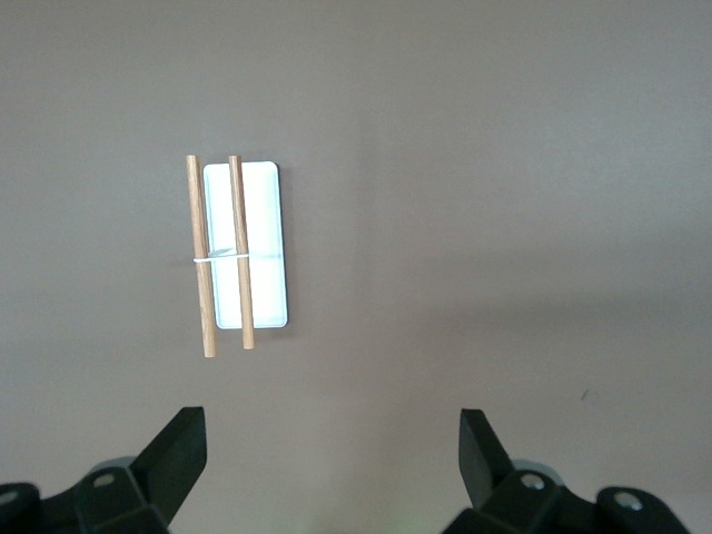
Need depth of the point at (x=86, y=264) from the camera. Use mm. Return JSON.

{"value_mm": 647}

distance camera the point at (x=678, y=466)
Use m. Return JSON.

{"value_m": 0.66}

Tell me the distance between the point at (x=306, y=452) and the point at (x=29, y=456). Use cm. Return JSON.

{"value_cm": 45}

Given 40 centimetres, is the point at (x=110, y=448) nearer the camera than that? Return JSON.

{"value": false}

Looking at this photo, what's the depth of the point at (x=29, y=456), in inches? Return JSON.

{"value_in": 27}

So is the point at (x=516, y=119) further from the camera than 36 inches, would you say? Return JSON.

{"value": false}

